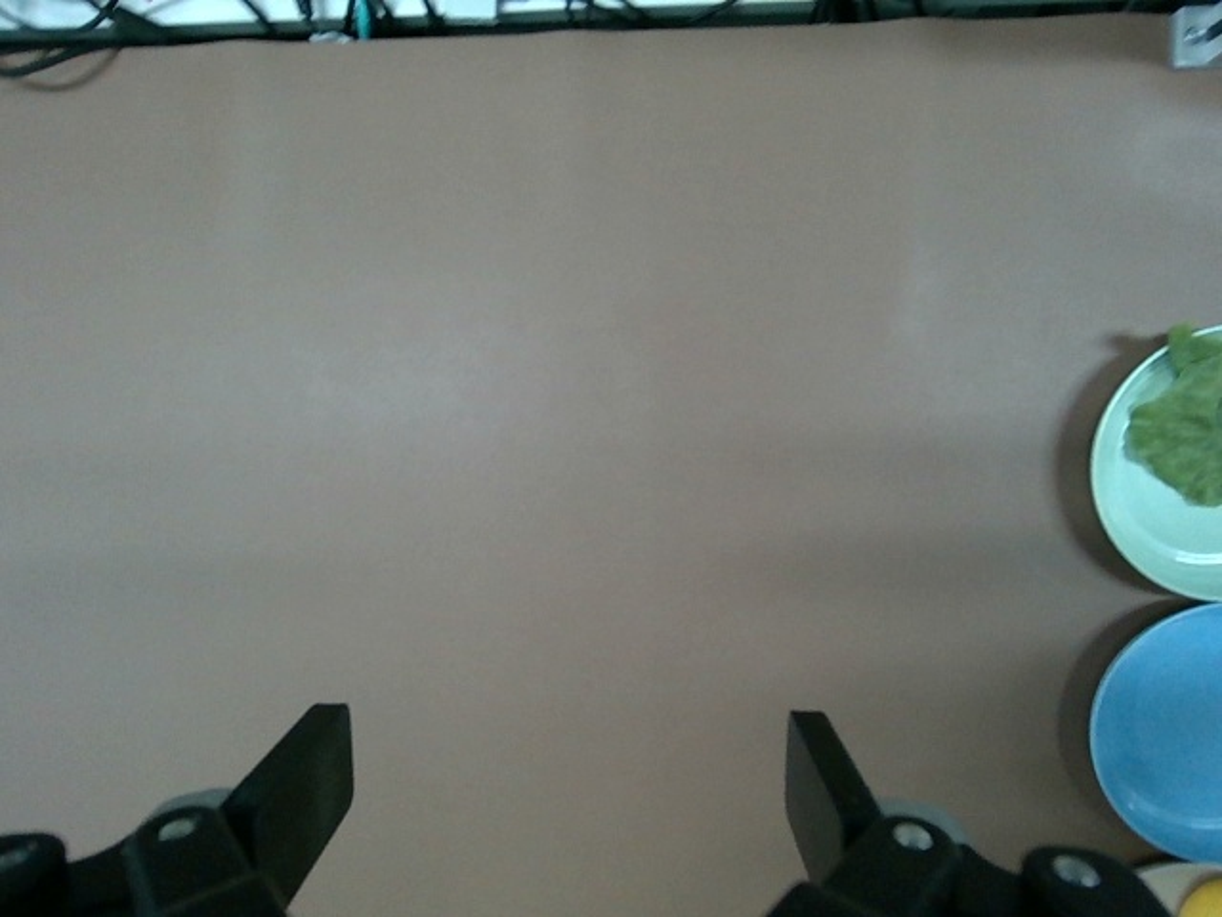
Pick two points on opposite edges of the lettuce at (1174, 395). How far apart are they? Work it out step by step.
True span ≈ 11.8 cm
Opposite edges: (1174, 327), (1174, 488)
Span in pixels = 488 - 327 = 161 px
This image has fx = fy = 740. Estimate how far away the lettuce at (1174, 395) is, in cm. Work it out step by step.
Distance from the camera = focal length * true span / span in pixels = 740 * 11.8 / 161 = 54.2 cm
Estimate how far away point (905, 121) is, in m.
0.540
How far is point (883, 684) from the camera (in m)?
0.569
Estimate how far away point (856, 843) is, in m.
0.107
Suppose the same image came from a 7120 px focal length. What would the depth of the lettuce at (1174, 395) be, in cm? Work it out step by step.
Distance from the camera = focal length * true span / span in pixels = 7120 * 11.8 / 161 = 521.8 cm
